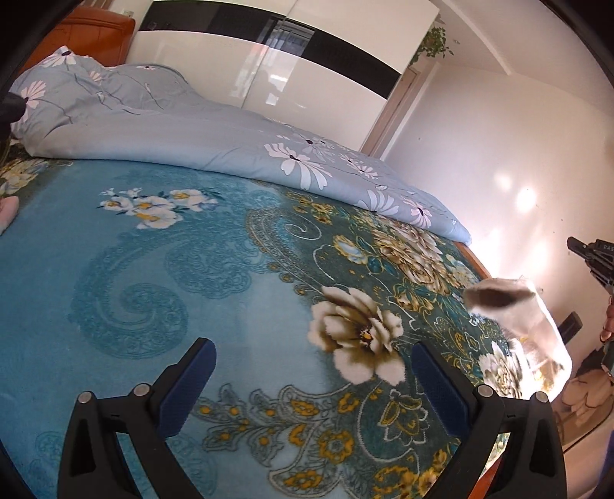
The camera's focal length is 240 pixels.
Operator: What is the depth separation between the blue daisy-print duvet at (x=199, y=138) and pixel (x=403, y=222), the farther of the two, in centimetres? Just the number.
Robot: 29.5
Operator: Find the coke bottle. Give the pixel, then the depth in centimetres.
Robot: not visible
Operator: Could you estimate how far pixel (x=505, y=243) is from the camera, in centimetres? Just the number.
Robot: 153.9
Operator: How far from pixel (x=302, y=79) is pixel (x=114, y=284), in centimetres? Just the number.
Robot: 181.8
